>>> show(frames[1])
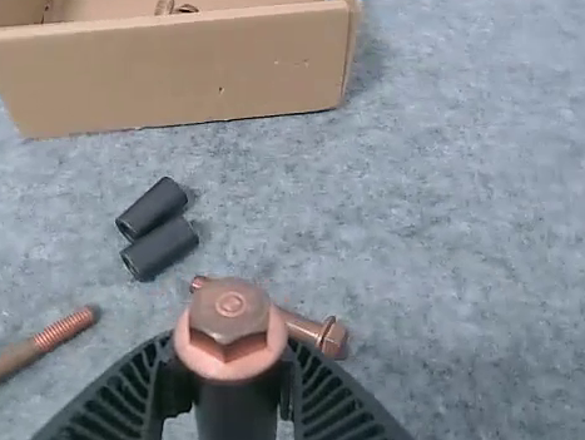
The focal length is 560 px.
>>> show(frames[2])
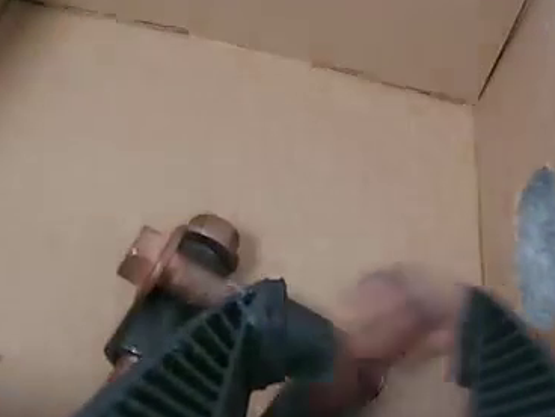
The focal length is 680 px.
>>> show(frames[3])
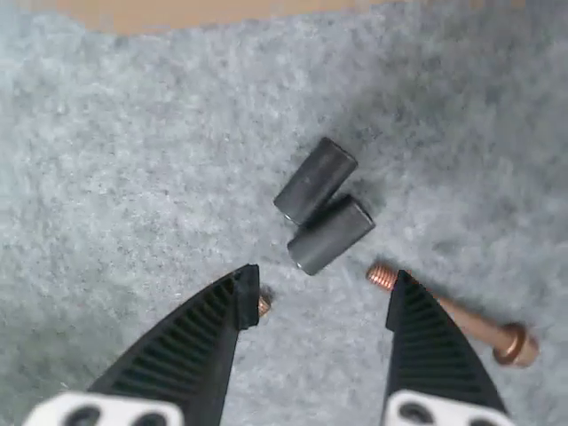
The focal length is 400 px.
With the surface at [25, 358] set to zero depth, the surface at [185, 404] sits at -12 cm.
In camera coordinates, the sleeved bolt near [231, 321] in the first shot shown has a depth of 11 cm.
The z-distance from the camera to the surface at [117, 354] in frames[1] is 25 cm.
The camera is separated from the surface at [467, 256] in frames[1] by 28 cm.
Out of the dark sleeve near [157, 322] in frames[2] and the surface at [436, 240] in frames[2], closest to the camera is the dark sleeve near [157, 322] in frames[2].
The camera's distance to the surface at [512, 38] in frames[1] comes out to 38 cm.
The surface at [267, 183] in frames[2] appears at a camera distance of 23 cm.
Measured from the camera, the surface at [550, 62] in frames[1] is 36 cm away.
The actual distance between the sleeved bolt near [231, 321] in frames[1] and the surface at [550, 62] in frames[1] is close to 33 cm.
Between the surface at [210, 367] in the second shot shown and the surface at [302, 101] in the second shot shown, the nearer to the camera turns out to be the surface at [210, 367] in the second shot shown.
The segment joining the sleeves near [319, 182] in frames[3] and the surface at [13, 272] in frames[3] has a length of 15 cm.
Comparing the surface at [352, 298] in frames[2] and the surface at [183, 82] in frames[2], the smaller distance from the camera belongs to the surface at [352, 298] in frames[2].
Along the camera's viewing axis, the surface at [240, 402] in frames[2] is 11 cm out.
